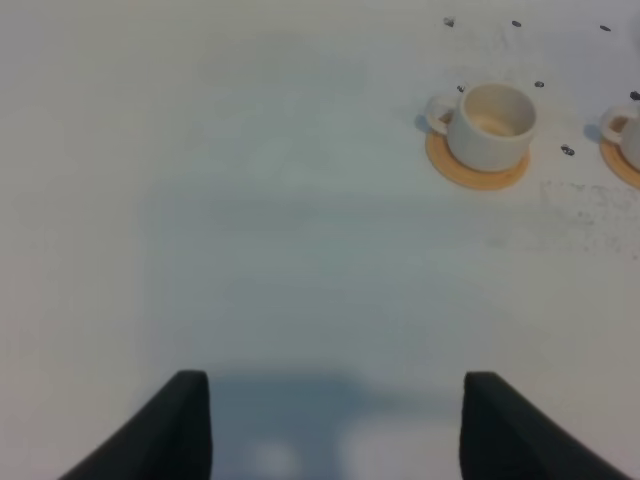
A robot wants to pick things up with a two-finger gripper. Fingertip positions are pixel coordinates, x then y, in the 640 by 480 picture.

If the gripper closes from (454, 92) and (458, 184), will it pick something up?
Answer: Yes

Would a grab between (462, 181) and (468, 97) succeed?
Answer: Yes

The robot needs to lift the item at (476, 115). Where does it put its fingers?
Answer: [[416, 135], [537, 151]]

